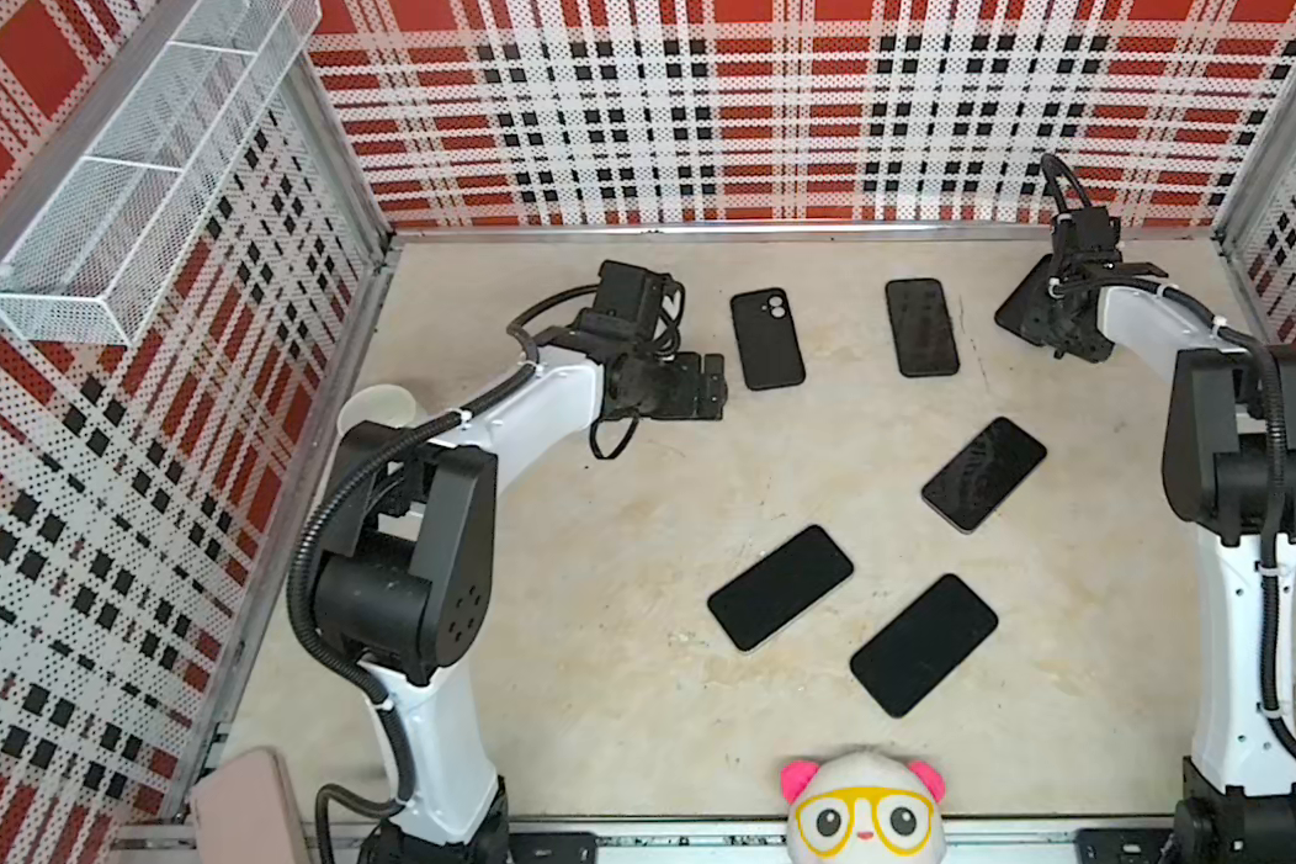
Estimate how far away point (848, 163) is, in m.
1.221
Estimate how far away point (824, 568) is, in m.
0.922
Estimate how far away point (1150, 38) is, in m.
1.059
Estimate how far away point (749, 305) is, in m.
1.156
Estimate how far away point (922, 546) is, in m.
0.948
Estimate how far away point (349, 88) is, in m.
1.091
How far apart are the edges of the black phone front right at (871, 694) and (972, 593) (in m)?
0.142
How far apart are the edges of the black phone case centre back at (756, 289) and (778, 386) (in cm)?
14.4
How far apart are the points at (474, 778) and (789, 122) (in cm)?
81.7
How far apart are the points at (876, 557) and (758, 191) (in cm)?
55.7
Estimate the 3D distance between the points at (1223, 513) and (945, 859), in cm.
36.0
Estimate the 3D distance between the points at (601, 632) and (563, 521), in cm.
12.6
